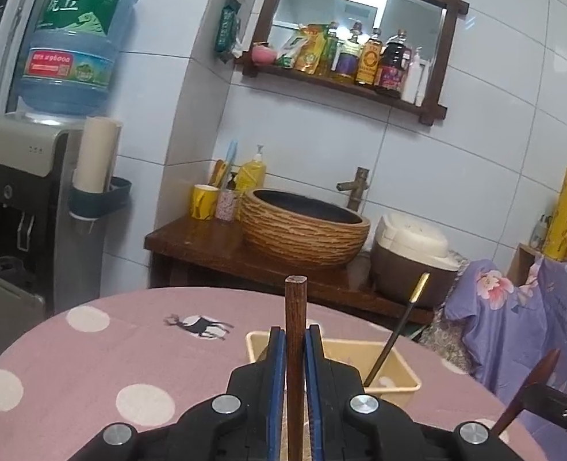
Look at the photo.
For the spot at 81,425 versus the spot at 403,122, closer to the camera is the spot at 81,425.
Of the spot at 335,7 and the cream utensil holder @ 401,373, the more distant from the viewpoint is the spot at 335,7.
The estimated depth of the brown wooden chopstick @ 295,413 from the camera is 11 centimeters.
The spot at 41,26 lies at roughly 60 centimeters from the camera.
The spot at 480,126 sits 116 centimeters from the camera.
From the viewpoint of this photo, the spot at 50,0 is 58 centimeters away.
